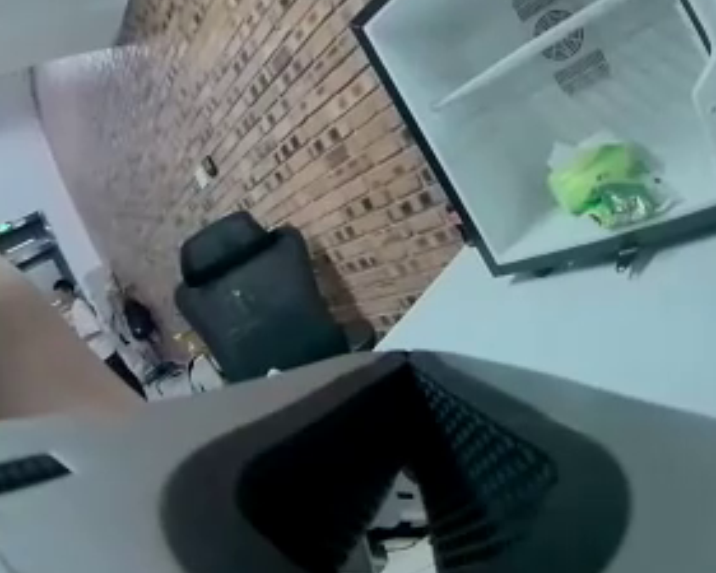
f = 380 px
Using depth, how far is the surface at (622, 138) from the surface at (164, 3)? (in cm) Return JSON.
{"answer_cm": 178.5}
Using depth, how far is the surface at (64, 217) from the surface at (663, 210)? (in cm) Return JSON.
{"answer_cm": 604.6}
Using depth, how far is the surface at (600, 299) from the surface at (115, 16)? (in cm) Return JSON.
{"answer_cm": 246.2}
